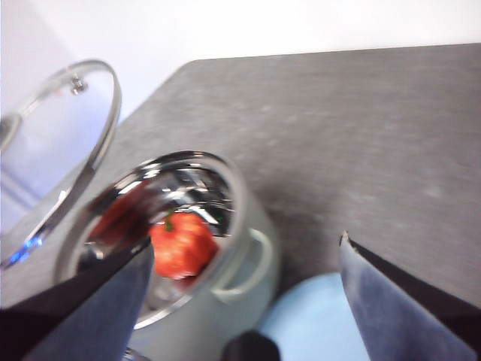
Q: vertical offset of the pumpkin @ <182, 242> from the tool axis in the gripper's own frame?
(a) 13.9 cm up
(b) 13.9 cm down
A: (b) 13.9 cm down
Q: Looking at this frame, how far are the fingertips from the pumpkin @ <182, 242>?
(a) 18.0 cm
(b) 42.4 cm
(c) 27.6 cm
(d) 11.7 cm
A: (c) 27.6 cm
